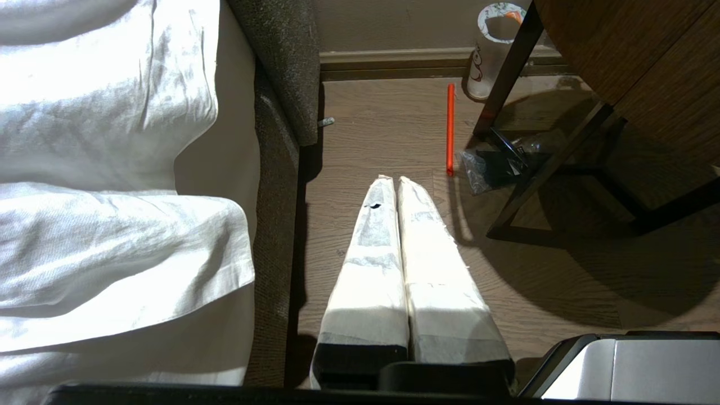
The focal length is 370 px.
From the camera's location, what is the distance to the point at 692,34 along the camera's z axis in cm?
21.9

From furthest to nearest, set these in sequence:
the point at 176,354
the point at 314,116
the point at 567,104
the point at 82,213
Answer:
the point at 567,104, the point at 314,116, the point at 176,354, the point at 82,213

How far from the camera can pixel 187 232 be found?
183 mm

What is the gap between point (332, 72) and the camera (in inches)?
33.78

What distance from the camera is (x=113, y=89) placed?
16.9cm

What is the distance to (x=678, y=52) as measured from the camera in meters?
0.23

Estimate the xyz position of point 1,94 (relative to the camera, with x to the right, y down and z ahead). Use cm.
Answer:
(-13.6, -4.3, 13.7)

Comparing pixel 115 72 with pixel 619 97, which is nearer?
pixel 115 72

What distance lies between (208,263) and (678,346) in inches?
19.19

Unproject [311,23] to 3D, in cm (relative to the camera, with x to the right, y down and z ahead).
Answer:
(-8.5, -32.1, 63.2)

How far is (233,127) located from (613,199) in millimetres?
737

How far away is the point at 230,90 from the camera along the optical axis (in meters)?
0.36

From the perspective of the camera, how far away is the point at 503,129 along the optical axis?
0.81 m

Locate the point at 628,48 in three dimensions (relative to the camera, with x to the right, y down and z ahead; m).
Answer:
(0.189, -0.112, 0.254)

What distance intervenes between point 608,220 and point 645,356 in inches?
15.44

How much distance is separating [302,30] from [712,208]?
2.785 feet

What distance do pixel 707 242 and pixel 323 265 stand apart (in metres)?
0.74

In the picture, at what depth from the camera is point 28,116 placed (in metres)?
0.14

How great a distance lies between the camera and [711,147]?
0.26m

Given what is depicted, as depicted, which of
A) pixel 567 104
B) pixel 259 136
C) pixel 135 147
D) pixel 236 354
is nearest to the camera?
pixel 135 147

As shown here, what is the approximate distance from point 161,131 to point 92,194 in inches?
1.90

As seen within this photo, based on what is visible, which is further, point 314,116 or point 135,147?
point 314,116

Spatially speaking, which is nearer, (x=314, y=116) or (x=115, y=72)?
(x=115, y=72)
